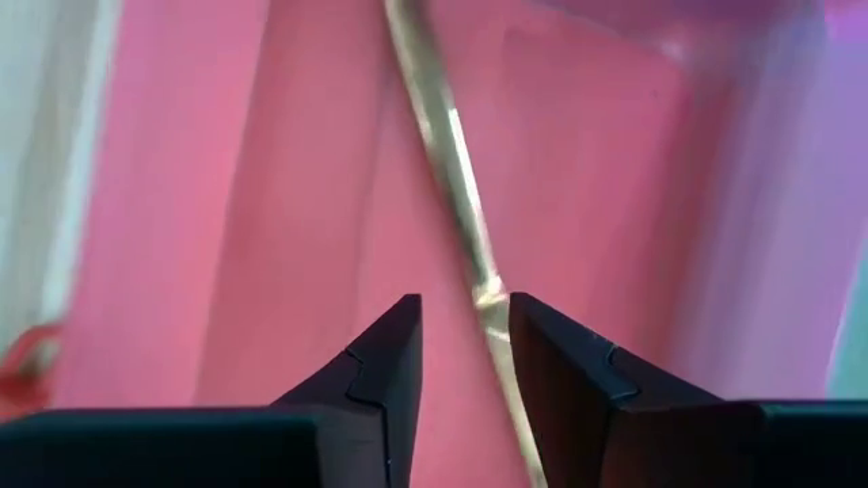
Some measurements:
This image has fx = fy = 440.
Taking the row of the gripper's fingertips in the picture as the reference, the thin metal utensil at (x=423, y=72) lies above it.
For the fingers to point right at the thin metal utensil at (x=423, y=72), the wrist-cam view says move up.
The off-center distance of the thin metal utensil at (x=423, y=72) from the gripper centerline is 1.3 cm to the left.
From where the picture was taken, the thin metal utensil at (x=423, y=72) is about 15.0 cm away.
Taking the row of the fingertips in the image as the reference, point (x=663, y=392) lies below it.
